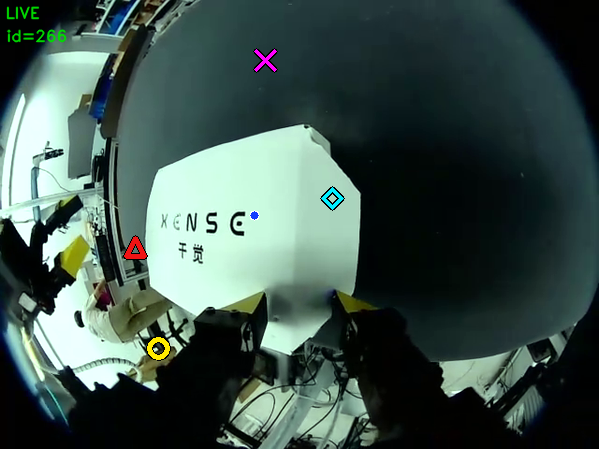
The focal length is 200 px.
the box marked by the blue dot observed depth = 12 centimetres
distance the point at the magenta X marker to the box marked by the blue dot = 17 centimetres
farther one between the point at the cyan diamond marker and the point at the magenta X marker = the point at the magenta X marker
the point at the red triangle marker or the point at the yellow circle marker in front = the point at the red triangle marker
